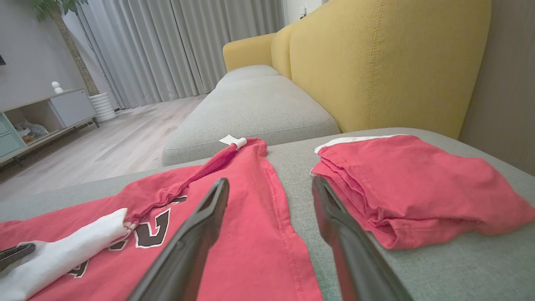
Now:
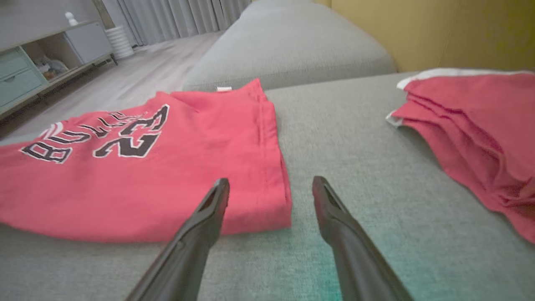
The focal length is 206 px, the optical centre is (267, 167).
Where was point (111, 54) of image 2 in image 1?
[93, 118]
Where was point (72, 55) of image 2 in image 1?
[54, 119]
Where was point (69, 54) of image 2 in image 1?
[51, 118]
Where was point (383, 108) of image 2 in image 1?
[310, 165]
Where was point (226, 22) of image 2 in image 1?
[205, 88]
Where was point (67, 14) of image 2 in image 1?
[53, 83]
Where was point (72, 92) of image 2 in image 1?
[50, 154]
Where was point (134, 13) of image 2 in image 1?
[119, 81]
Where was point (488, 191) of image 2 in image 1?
[365, 218]
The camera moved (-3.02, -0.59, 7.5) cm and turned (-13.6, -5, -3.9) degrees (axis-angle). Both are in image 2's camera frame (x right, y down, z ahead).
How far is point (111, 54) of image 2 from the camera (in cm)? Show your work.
Match in image 1: (93, 118)
Lens distortion: small
Corrected for the turn = (93, 118) rotated by (13.6, 5, 3.9) degrees = (113, 56)
Shift in x = 113 - 111 = 2 px, too small to triangulate
Depth ≈ 238.7 cm
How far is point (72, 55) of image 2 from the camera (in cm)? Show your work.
Match in image 1: (54, 119)
Lens distortion: too large to triangulate
Depth ≈ 194.5 cm
